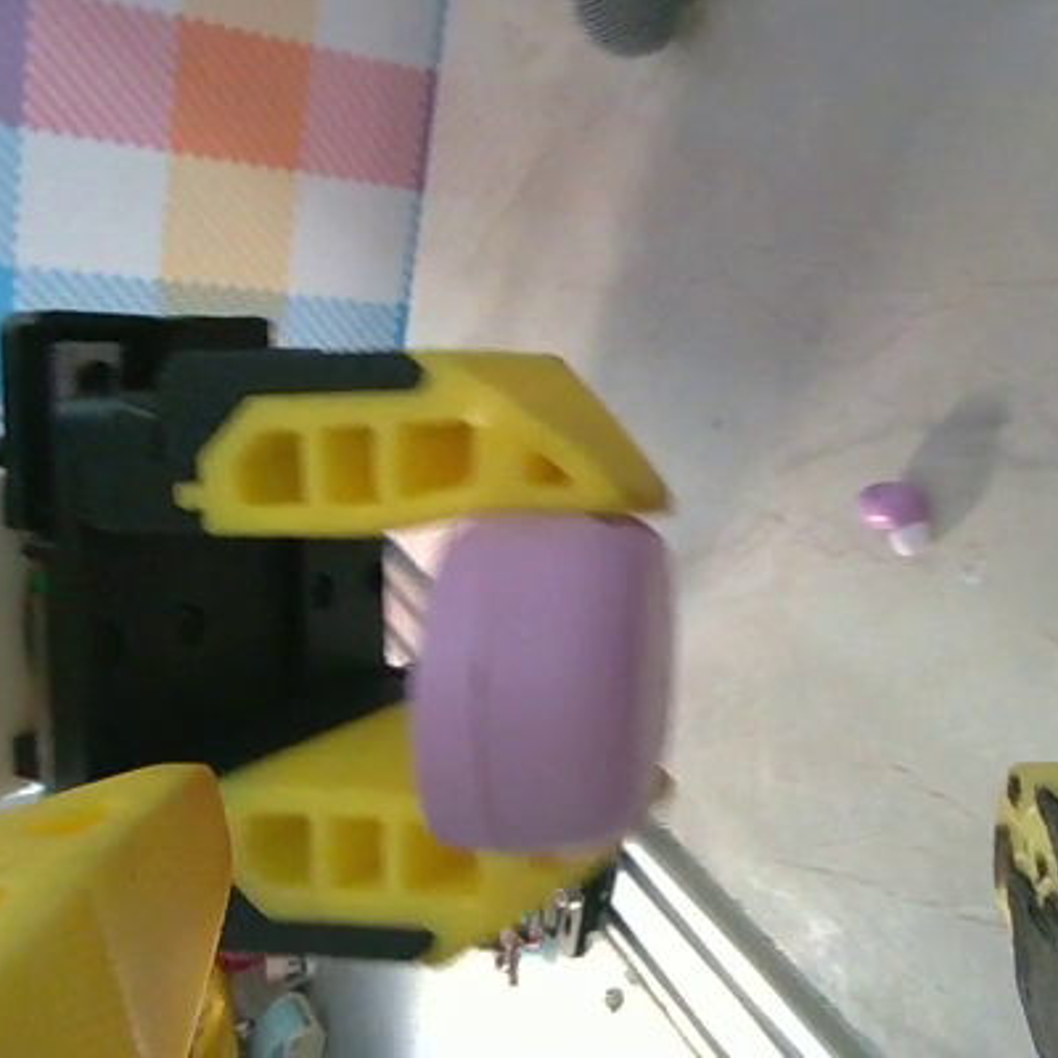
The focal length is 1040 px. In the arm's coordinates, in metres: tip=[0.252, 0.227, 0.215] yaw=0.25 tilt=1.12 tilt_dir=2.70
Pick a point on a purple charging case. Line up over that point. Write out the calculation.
Purple charging case: pixel (540, 675)
Spot straight below the gripper: right of the picture
Error right in the picture ≈ -0.026 m
Error up in the picture ≈ 0.011 m
Picture right, in the arm's axes = (cos(yaw), sin(yaw)) = (cos(0.25), sin(0.25)) = (0.969, 0.247)
Picture up, in the arm's axes = (-sin(yaw), cos(yaw)) = (-0.247, 0.969)
Move = error right * picture right + error up * picture up = -0.026 * (0.969, 0.247) + 0.011 * (-0.247, 0.969) = (-0.028, 0.004) m
Goal = tip + move = (0.252, 0.227) + (-0.028, 0.004) = (0.224, 0.231) m
Length of the move = sqrt((-0.028)^2 + 0.004^2) = 0.028 m
Lined up already (within 0.02 m)? 0.028 >= 0.02, so no
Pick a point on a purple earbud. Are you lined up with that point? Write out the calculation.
Purple earbud: pixel (897, 511)
Spot straight below the gripper: right of the picture
Error right in the picture ≈ -0.145 m
Error up in the picture ≈ 0.044 m
Picture right, in the arm's axes = (cos(yaw), sin(yaw)) = (cos(0.25), sin(0.25)) = (0.969, 0.247)
Picture up, in the arm's axes = (-sin(yaw), cos(yaw)) = (-0.247, 0.969)
Move = error right * picture right + error up * picture up = -0.145 * (0.969, 0.247) + 0.044 * (-0.247, 0.969) = (-0.151, 0.007) m
Goal = tip + move = (0.252, 0.227) + (-0.151, 0.007) = (0.101, 0.234) m
Length of the move = sqrt((-0.151)^2 + 0.007^2) = 0.151 m
Lined up (within 0.02 m)? 0.151 >= 0.02, so no
